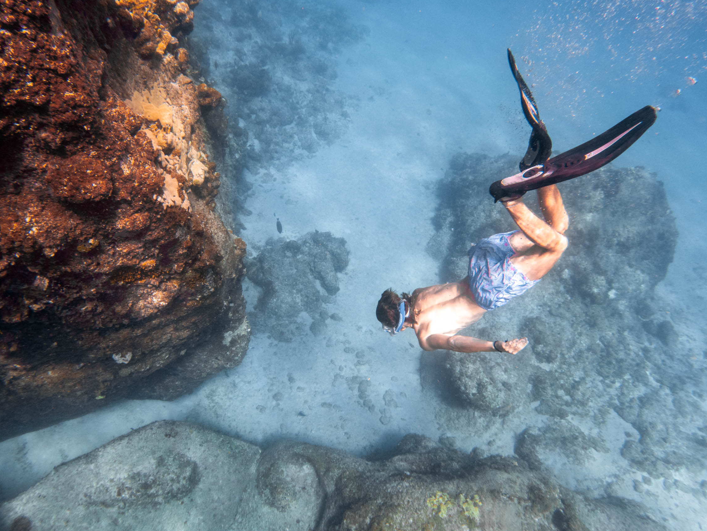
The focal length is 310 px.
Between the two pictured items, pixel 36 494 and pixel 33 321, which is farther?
pixel 36 494

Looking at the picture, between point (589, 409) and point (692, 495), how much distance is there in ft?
11.2

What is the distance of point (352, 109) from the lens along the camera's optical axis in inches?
653

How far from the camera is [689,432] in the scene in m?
11.5

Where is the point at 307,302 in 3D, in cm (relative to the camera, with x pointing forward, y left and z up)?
(1012, 158, -121)

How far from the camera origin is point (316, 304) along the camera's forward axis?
33.6 ft

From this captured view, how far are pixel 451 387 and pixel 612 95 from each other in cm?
4695

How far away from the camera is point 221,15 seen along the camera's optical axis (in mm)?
17138

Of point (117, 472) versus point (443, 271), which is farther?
point (443, 271)

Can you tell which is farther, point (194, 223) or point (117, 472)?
point (117, 472)

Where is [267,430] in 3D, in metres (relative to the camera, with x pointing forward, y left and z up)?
(8.15, 2.35, -4.40)

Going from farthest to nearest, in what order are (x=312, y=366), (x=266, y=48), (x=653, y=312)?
(x=266, y=48) → (x=653, y=312) → (x=312, y=366)

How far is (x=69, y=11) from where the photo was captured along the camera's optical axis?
198cm

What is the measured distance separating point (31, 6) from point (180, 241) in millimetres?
1804

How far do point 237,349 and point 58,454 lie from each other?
4.06 m

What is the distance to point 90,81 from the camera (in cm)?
204

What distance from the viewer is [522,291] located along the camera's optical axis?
15.6ft

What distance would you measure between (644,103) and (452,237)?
4275cm

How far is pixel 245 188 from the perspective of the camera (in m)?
11.4

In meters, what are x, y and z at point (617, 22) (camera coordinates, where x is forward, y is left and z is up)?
(60.82, -49.31, 45.67)

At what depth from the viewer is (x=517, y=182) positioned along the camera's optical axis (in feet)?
10.4

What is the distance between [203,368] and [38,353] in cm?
401

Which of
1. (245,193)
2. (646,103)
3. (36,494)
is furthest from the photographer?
(646,103)
